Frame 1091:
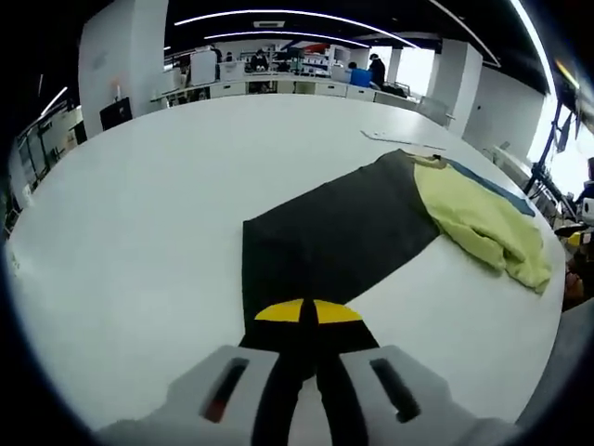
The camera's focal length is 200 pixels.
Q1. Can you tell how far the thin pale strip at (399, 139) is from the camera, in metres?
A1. 0.426m

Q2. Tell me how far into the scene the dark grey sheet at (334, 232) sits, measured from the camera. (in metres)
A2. 0.182m

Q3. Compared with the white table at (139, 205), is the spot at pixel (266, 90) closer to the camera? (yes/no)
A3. No

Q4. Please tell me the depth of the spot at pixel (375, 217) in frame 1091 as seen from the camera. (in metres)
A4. 0.203m

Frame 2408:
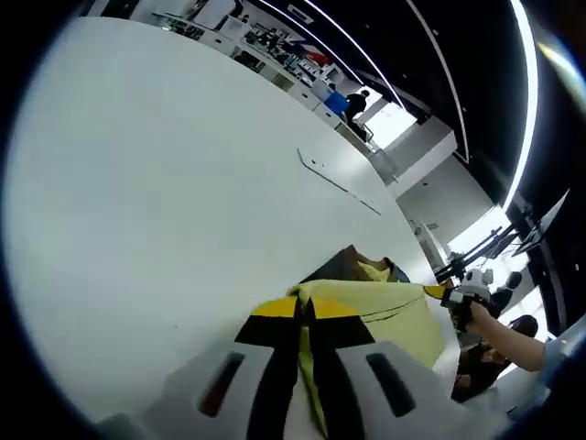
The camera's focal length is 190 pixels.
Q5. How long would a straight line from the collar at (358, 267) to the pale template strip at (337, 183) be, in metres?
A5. 0.201m

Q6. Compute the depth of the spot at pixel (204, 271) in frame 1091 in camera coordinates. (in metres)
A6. 0.139m

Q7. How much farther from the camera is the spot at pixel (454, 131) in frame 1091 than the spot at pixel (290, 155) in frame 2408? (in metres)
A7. 2.694m

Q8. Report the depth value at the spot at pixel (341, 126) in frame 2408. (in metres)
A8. 2.514m

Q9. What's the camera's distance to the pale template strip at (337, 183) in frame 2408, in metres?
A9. 0.384m

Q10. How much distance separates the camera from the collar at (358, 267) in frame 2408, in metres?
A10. 0.230m

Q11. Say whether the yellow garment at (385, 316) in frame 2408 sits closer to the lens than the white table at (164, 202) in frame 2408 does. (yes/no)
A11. No

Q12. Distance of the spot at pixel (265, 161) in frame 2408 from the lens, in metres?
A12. 0.240m

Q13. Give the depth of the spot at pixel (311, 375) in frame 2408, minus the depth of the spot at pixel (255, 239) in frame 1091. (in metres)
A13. -0.073m

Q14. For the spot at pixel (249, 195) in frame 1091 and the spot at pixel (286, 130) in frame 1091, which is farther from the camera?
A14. The spot at pixel (286, 130) in frame 1091

